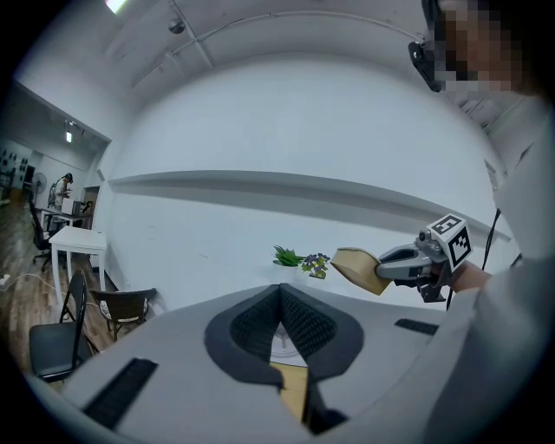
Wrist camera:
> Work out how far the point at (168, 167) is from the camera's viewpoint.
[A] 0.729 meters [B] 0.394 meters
A
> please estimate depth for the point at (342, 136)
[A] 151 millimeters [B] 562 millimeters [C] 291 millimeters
B
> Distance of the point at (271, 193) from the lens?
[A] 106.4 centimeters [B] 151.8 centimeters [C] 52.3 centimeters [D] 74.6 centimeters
D
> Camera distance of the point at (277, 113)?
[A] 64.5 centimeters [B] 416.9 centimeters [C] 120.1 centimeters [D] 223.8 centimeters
A
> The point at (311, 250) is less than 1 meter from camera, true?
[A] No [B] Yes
B
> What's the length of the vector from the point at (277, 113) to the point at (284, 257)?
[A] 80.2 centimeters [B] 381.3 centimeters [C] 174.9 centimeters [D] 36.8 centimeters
A
